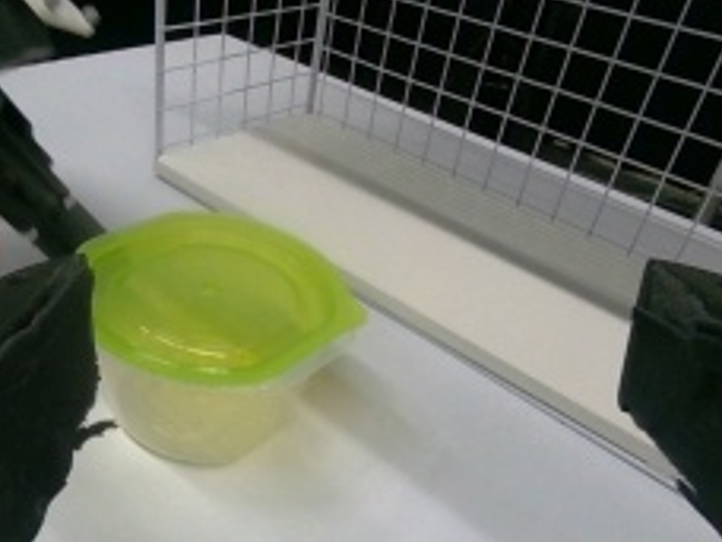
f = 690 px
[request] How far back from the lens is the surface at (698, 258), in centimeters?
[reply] 45.9 cm
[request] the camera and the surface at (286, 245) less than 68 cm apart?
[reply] yes
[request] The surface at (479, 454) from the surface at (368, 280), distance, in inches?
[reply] 4.4 in
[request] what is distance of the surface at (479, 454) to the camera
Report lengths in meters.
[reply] 0.298 m
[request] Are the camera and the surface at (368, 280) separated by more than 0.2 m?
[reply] yes
